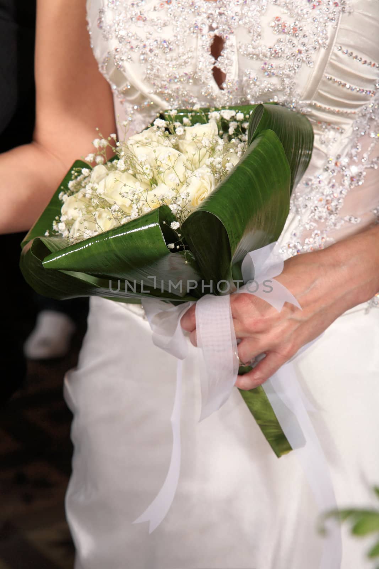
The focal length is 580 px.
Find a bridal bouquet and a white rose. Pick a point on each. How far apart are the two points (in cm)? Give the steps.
Bridal bouquet: at (174, 212), depth ≈ 56.2 cm
White rose: at (120, 188), depth ≈ 58.8 cm
Offset in the image plane ≈ 6.2 cm
Depth offset = 58.8 - 56.2 = 2.6 cm
Straight-line distance = sqrt(offset in the image plane^2 + depth offset^2) = sqrt(6.2^2 + 2.6^2) = 6.7 cm
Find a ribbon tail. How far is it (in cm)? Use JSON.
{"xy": [173, 469], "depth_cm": 67.9}
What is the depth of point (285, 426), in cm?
67.8
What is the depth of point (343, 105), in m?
0.759
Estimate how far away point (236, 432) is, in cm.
75.3
